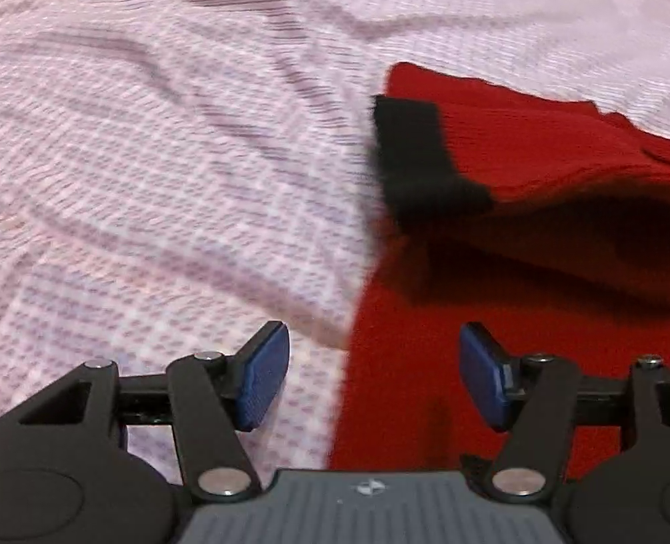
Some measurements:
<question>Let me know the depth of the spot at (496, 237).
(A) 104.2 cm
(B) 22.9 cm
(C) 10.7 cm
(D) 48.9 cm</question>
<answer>B</answer>
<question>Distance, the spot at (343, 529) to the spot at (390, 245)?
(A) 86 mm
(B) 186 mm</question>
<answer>B</answer>
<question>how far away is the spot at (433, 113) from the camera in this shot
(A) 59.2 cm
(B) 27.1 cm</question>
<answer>B</answer>
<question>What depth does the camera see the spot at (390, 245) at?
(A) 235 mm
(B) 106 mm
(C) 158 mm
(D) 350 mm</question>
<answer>A</answer>
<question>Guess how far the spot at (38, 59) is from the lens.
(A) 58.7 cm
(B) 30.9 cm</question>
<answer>B</answer>
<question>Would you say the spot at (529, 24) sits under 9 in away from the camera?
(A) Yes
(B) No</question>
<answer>B</answer>
